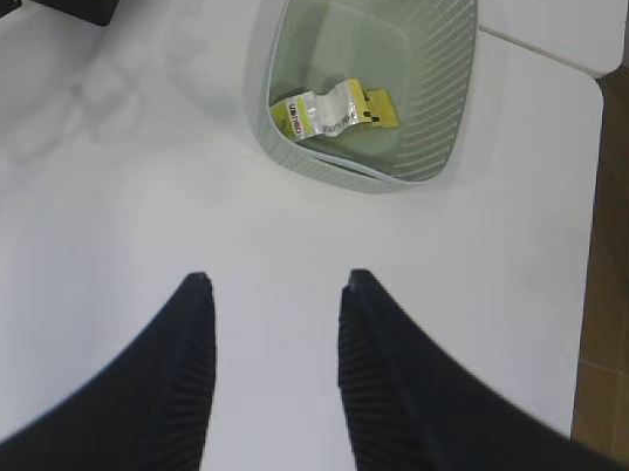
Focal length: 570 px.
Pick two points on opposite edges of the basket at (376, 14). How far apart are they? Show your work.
Real size ≈ 17.0 cm
Edges: (278, 32), (469, 81)
Size in the image = sqrt((469 - 278)^2 + (81 - 32)^2) = 197 px
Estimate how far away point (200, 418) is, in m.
0.10
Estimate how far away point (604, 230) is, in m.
1.36
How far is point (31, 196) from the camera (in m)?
0.45
